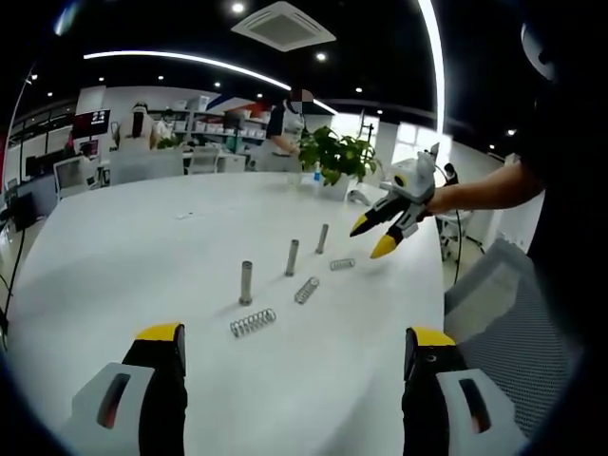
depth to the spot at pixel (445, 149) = 11.7 ft
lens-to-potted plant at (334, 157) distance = 2.8 ft
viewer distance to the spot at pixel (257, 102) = 14.9 ft
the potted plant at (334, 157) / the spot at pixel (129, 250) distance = 2.7 ft
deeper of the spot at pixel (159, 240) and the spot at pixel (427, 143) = The spot at pixel (427, 143)
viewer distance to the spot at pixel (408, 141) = 13.5 ft
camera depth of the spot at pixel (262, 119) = 15.7 ft
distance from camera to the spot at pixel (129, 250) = 0.9 ft
